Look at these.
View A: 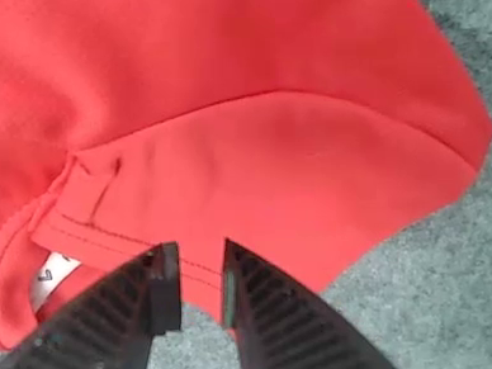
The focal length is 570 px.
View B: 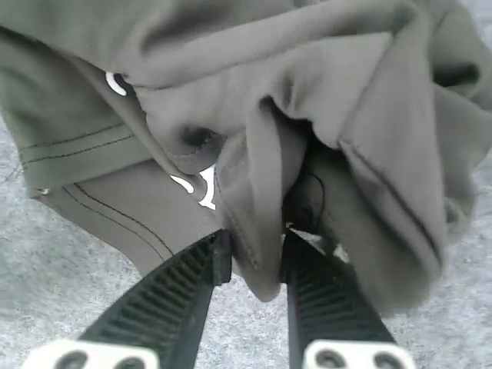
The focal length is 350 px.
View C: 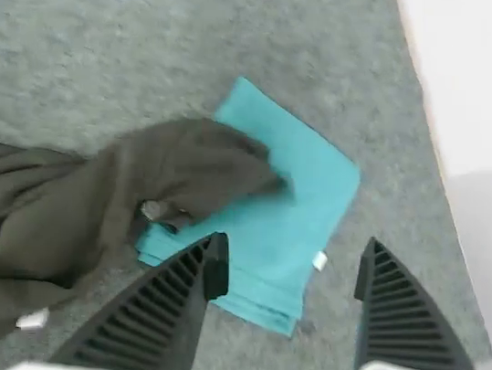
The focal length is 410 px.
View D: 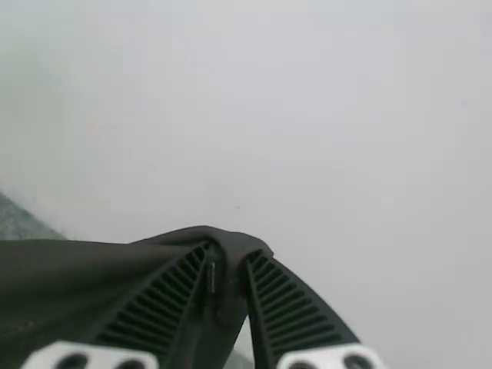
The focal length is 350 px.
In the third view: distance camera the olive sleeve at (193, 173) I'd say 31.1 cm.
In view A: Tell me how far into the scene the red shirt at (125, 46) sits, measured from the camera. 11.6 cm, roughly.
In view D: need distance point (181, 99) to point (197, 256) Straight line: 18.5 cm.
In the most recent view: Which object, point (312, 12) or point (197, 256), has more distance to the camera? Point (312, 12), it's more distant.
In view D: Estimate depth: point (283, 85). I'd estimate 26.9 cm.
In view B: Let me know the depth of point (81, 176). That's 15.4 cm.
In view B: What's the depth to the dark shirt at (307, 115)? Somewhere near 9.3 cm.
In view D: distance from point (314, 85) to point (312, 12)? About 5.1 cm apart.
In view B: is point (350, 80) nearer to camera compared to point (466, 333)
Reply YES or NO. YES.
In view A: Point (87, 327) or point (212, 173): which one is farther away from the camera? Farther: point (212, 173)
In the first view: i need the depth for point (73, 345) Roughly 9.4 cm from the viewpoint.
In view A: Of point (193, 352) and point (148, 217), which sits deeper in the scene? Point (193, 352) is further.
